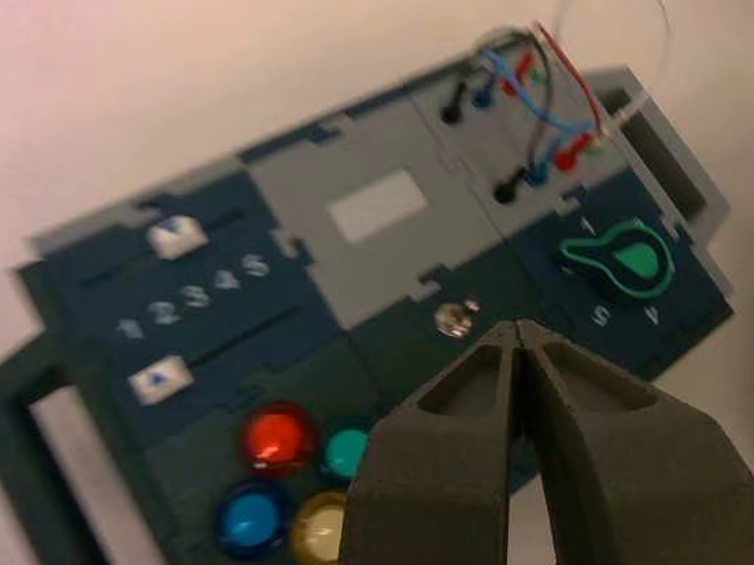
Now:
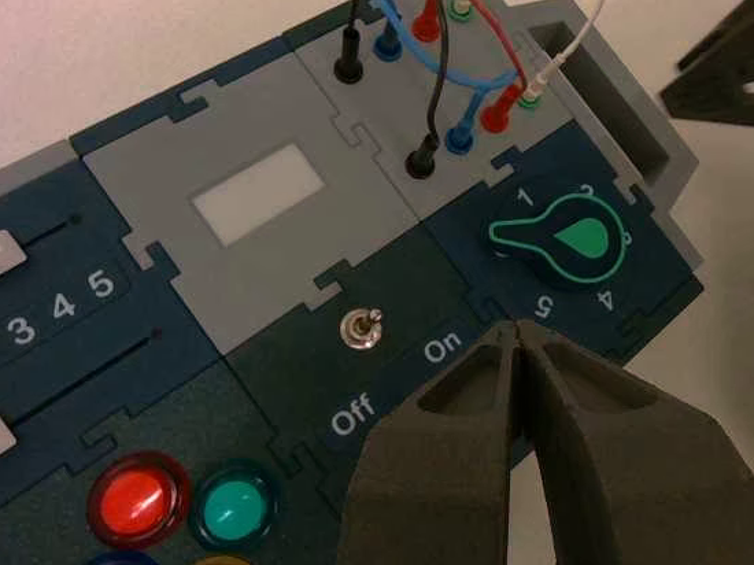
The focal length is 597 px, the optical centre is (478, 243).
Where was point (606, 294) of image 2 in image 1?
[652, 309]
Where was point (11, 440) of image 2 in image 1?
[189, 380]
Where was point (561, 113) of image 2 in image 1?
[619, 161]
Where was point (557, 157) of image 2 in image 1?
[614, 195]
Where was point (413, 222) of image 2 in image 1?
[497, 238]
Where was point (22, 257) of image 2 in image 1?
[206, 239]
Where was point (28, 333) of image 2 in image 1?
[204, 299]
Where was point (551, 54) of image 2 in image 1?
[612, 112]
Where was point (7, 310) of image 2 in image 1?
[189, 279]
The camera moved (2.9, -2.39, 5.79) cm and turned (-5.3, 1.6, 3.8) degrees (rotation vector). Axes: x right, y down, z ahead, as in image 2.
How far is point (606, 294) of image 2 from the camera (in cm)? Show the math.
Match in image 1: (652, 309)
Lens distortion: small
Corrected for the turn = (652, 309) rotated by (5.3, -1.6, -3.8) degrees = (635, 242)
Shift in y = 242 - 294 = -52 px
Pixels from centre = 242 - 243 = -1 px
Depth = (focal length * move down - pixels from centre * move ahead) / shift = (597 * (-2.39) - (-1) * 5.79) / (-52) = (-1426.83 - (-5.79)) / (-52) = -1421.04 / (-52) = 27.3 cm
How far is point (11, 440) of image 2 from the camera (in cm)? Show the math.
Match in image 1: (189, 380)
Lens distortion: small
Corrected for the turn = (189, 380) rotated by (5.3, -1.6, -3.8) degrees = (182, 344)
Shift in x = 182 - 11 = 171 px
Pixels from centre = 182 - 478 = -296 px
Depth = (focal length * move right - pixels from centre * move ahead) / shift = (597 * 2.9 - (-296) * 5.79) / 171 = (1731.3 - (-1713.84)) / 171 = 3445.14 / 171 = 20.1 cm
